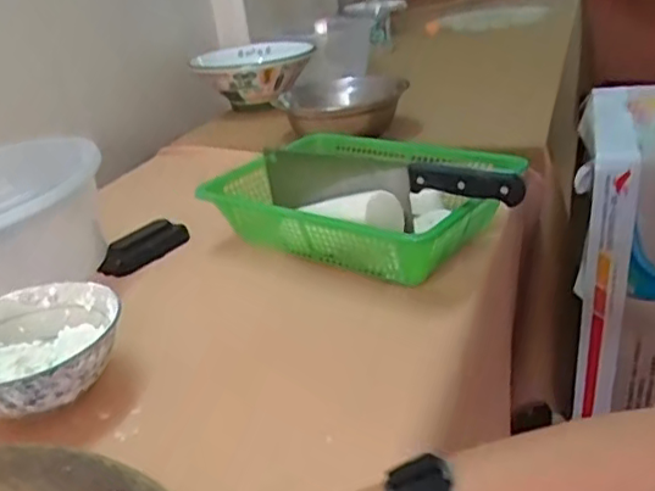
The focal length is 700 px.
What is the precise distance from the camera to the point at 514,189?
60.7 centimetres

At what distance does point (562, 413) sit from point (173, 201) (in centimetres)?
66.9

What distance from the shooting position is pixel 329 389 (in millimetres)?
677

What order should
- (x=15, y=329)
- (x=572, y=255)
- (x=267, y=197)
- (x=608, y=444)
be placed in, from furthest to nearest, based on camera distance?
(x=572, y=255), (x=267, y=197), (x=15, y=329), (x=608, y=444)

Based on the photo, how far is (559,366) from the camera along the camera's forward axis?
1014mm

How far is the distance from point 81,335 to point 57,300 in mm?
41

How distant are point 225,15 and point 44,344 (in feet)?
3.264

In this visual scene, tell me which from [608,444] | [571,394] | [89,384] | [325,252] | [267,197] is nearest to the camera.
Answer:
[608,444]

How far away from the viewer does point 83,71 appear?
4.053ft

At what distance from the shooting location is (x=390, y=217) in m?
0.686

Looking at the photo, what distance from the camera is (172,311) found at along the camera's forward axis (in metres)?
0.768

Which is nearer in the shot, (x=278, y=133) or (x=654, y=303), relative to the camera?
(x=654, y=303)

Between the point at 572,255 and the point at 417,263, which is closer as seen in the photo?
the point at 417,263

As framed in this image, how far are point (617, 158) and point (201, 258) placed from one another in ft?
1.660

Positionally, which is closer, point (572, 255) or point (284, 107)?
point (572, 255)

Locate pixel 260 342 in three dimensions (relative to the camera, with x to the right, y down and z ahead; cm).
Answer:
(-6.6, 9.6, 69.0)

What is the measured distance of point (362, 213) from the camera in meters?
0.688

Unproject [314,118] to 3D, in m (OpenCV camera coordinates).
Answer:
(-0.020, -0.193, 1.062)

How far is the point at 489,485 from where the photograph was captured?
0.273m

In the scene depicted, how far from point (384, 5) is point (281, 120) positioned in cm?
78.5

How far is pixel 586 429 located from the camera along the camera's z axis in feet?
0.901

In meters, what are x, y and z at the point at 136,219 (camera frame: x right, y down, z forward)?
(-0.288, -0.039, 1.054)

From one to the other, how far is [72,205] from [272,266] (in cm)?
21.9
